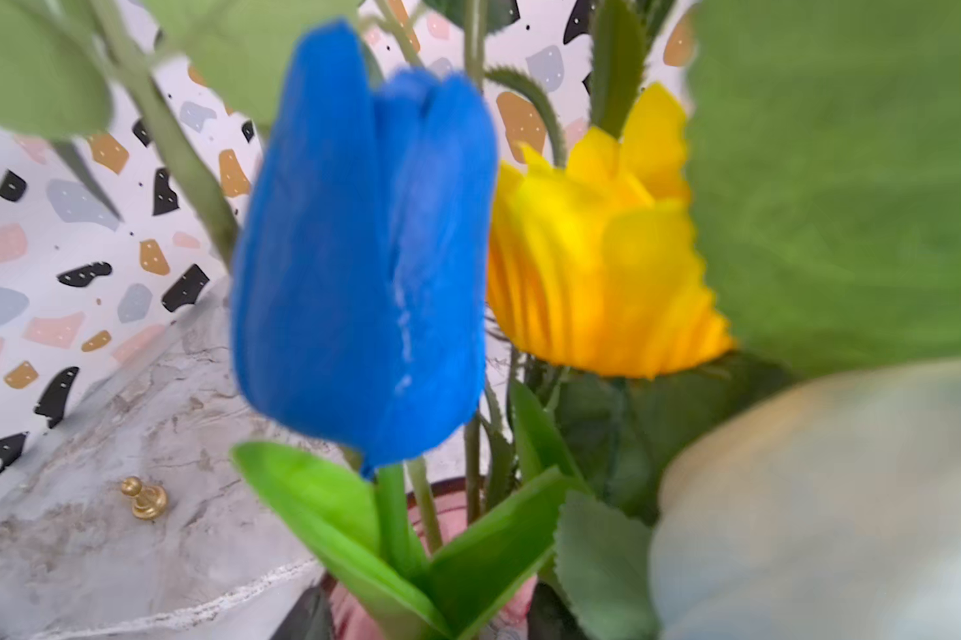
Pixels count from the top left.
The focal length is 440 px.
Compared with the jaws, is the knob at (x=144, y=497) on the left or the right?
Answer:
Hmm, left.
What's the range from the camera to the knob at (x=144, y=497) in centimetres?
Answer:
I'd say 34.0 cm.
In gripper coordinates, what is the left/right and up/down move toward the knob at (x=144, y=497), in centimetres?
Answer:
You'd move 22.1 cm left and 15.6 cm down.
